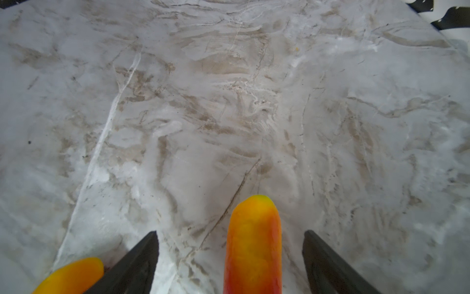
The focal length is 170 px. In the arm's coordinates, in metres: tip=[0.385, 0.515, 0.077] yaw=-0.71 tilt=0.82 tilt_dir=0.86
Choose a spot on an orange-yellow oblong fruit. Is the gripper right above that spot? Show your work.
Orange-yellow oblong fruit: at (253, 265)
Going straight down, the gripper lands at: (229, 234)
Offset right in the picture ≈ 0.014 m
Offset up in the picture ≈ -0.015 m
Picture right, in the arm's axes = (cos(yaw), sin(yaw)) = (cos(-0.71), sin(-0.71)) = (0.758, -0.652)
Picture up, in the arm's axes = (-sin(yaw), cos(yaw)) = (0.652, 0.758)
Move = offset right × picture right + offset up × picture up = 0.014 × (0.758, -0.652) + (-0.015) × (0.652, 0.758) = (0.001, -0.020) m
New position = tip + move = (0.385, 0.515) + (0.001, -0.020) = (0.386, 0.495) m
Distance to move = √(0.001² + (-0.020)²) = 0.02002 m
Lined up (within 0.02 m)? 0.02002 ≥ 0.02, so no
